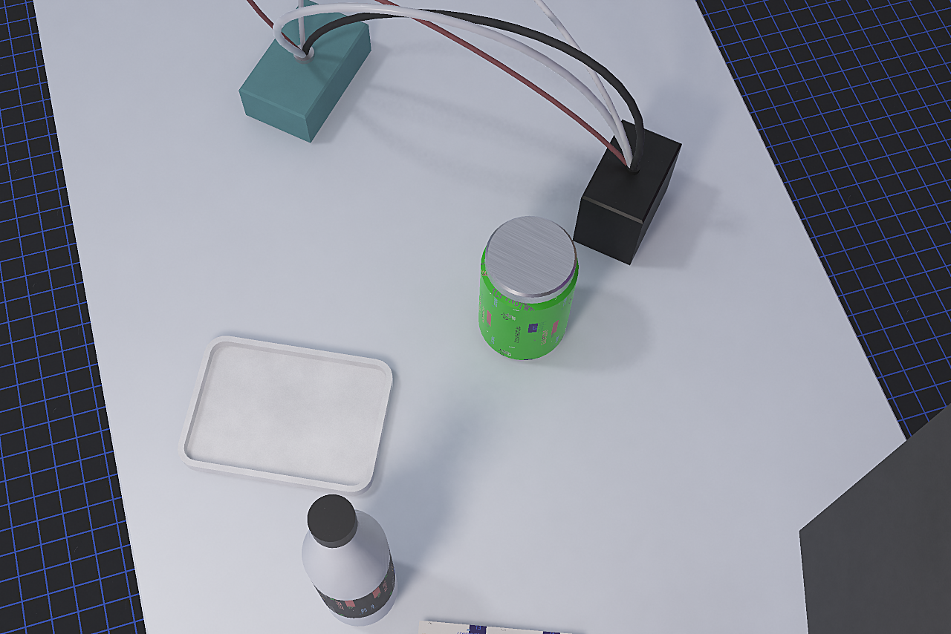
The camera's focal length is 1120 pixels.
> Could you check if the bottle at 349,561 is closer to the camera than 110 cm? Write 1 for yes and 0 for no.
1
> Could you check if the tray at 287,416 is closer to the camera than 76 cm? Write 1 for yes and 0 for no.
0
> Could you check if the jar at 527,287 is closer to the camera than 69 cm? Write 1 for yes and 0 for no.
0
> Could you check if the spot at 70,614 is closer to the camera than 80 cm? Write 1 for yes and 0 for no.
0
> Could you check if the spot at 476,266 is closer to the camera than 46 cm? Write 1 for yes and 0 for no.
0
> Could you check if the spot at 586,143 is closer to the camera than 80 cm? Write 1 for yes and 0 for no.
0
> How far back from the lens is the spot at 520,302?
~88.3 cm.
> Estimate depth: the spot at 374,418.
~95.8 cm.
